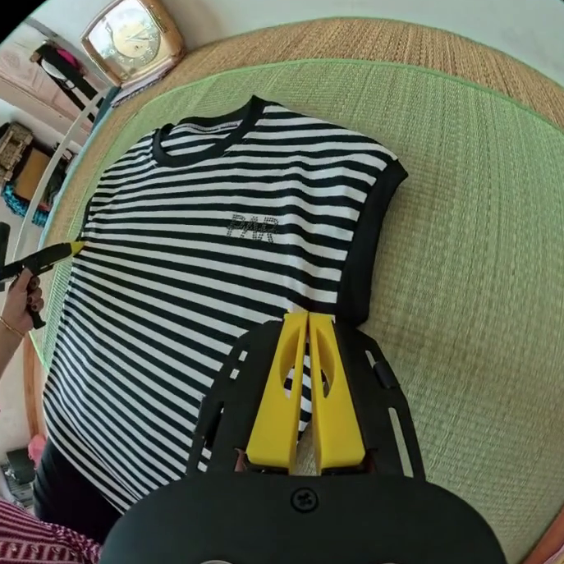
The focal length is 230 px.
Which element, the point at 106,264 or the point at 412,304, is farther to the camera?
the point at 106,264

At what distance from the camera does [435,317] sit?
17.5 centimetres

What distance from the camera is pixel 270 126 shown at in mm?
282

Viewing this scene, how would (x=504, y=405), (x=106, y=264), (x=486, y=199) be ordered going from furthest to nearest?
(x=106, y=264) → (x=486, y=199) → (x=504, y=405)

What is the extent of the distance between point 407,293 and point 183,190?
1.078 feet

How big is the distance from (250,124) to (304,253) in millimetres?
222

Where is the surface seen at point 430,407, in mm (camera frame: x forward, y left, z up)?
(155, -132, -108)

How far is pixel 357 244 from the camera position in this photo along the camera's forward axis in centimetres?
20.5

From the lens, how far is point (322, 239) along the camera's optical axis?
22.1 centimetres

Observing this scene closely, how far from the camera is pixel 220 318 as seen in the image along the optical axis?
9.56 inches

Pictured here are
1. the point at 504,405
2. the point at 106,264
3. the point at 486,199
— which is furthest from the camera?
the point at 106,264

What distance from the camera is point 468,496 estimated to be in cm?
11.0

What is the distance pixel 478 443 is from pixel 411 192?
0.264 meters

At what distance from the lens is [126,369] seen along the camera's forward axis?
0.281 meters

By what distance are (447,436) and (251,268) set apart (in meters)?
0.258

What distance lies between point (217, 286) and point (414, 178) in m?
0.246

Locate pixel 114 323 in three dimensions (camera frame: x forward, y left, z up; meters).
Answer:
(0.312, 0.270, -0.055)

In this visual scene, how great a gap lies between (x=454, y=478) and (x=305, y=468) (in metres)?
0.154

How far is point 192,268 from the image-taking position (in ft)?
0.904

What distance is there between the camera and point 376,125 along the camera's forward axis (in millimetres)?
244

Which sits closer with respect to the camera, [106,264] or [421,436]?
[421,436]

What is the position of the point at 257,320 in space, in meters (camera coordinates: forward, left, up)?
(0.227, 0.025, -0.038)

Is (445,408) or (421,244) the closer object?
(445,408)
